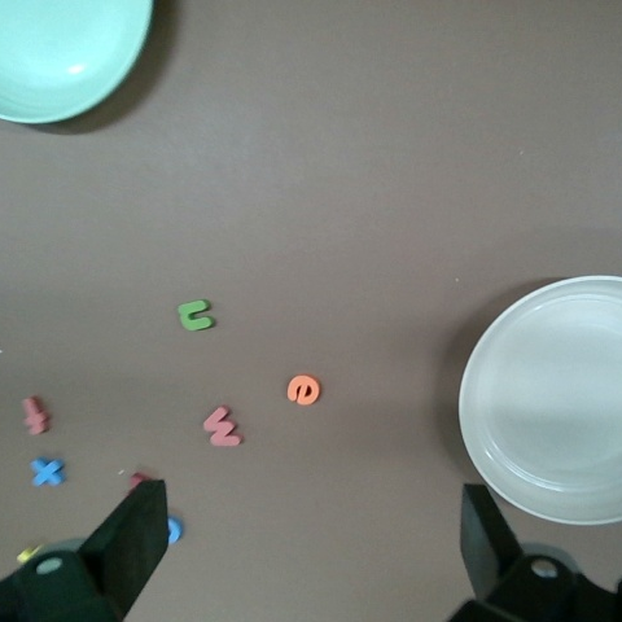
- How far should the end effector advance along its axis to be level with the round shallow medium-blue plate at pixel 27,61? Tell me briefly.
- About 26.3 centimeters, forward only.
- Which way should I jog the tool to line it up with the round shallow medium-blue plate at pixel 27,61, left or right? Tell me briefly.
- Left, as far as I can tell.
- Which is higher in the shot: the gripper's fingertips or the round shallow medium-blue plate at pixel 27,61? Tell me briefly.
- The round shallow medium-blue plate at pixel 27,61 is higher in the shot.
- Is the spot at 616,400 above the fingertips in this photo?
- Yes.
